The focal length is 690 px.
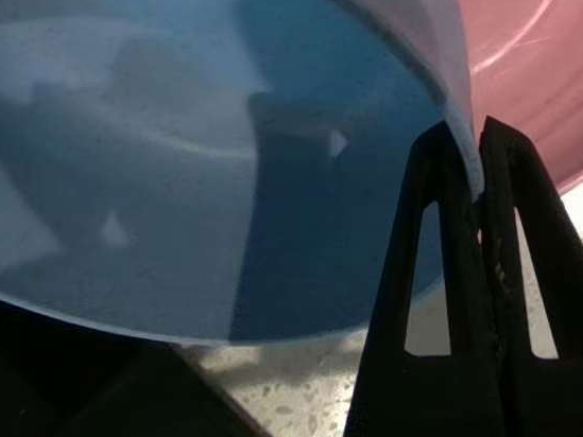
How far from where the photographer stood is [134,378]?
8.20 inches

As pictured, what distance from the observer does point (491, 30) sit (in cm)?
18.6

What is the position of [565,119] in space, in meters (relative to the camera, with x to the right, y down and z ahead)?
(0.072, -0.026, 0.172)

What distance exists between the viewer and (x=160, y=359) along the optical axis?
0.678 feet

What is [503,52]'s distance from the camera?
0.604 feet

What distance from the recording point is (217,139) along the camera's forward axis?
192mm

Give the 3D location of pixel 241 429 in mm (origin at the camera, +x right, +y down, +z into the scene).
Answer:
(-13, 60, 205)

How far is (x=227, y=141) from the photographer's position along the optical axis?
0.630ft

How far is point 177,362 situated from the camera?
8.12 inches

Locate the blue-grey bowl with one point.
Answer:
[85,97]

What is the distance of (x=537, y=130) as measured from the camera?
0.576 feet
